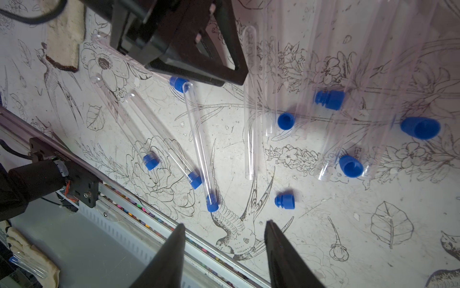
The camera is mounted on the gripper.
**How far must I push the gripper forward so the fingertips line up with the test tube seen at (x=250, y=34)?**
130 mm

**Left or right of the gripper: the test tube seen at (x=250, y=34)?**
right

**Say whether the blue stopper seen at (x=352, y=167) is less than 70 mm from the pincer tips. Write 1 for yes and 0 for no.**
0

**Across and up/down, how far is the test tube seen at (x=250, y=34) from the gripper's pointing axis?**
right by 23 mm, then up by 105 mm

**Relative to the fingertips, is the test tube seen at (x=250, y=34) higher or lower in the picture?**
higher

